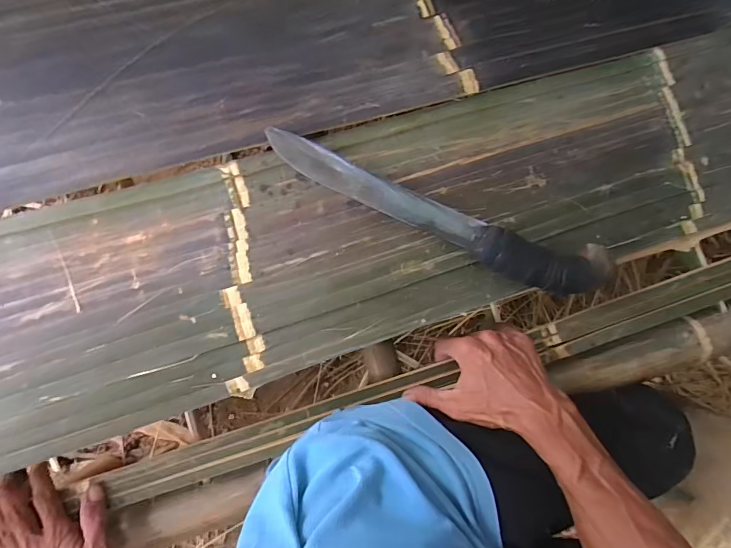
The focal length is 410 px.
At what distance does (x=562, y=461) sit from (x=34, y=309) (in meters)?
0.48

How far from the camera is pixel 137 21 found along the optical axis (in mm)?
416

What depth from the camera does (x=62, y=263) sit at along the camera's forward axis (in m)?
0.39

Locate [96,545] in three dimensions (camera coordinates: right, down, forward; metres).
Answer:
(-0.268, 0.270, 0.413)

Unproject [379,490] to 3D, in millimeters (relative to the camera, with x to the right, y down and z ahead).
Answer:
(12, 182, 348)

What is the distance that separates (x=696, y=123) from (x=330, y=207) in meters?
0.45

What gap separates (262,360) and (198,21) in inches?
13.86

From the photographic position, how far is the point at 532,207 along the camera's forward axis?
1.445ft

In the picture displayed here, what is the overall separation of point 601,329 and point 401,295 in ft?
0.79

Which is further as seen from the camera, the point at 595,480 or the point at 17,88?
the point at 17,88

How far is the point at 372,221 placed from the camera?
42.4cm

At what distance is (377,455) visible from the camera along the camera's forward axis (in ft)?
1.18

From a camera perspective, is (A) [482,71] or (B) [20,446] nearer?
(B) [20,446]

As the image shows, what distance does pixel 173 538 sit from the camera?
0.47m

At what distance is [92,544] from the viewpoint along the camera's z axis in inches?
16.24

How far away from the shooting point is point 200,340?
1.256 feet

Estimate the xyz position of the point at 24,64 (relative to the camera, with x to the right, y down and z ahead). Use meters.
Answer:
(-0.325, -0.199, 0.395)

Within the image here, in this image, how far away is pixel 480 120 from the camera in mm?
456

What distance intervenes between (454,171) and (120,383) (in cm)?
38.8

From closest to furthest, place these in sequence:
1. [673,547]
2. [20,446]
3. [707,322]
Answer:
[673,547] < [20,446] < [707,322]

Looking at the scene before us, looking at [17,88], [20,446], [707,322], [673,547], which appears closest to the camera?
[673,547]

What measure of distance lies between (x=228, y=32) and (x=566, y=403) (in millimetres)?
493
